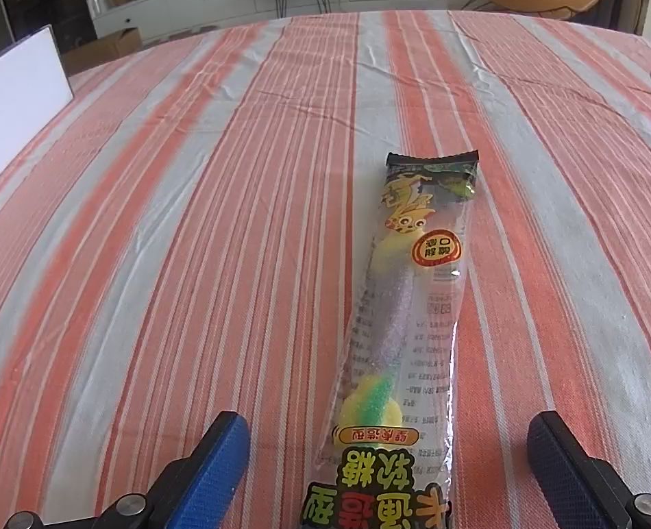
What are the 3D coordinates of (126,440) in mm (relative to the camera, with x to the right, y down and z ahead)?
(-69, 56, 122)

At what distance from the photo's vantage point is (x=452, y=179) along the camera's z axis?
0.558 feet

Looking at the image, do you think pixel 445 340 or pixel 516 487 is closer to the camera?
pixel 516 487

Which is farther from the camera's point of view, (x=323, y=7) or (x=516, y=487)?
(x=323, y=7)

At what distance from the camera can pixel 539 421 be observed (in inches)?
3.70

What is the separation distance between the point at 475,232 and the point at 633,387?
0.088 metres

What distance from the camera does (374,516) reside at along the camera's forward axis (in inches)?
3.32

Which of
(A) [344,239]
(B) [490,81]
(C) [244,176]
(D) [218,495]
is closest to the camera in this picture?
(D) [218,495]

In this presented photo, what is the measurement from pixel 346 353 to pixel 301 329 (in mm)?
19

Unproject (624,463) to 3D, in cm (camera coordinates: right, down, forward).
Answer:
(8.8, 5.8, 9.2)

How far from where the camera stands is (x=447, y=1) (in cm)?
218.9

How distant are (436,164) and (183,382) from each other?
0.138 meters

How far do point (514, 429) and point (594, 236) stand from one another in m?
0.100

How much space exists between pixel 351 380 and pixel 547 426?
5.7 centimetres

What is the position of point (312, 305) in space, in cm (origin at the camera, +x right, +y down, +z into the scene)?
(-0.5, 1.4, 15.0)

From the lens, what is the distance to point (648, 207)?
167 millimetres

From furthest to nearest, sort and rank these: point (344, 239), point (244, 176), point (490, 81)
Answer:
point (490, 81), point (244, 176), point (344, 239)

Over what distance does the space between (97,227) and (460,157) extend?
0.190 m

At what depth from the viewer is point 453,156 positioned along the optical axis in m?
0.189

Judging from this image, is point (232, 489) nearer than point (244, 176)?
Yes

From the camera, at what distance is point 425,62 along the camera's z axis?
0.308 meters

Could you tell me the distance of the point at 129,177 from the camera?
0.239 m

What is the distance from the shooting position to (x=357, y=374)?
0.120 metres
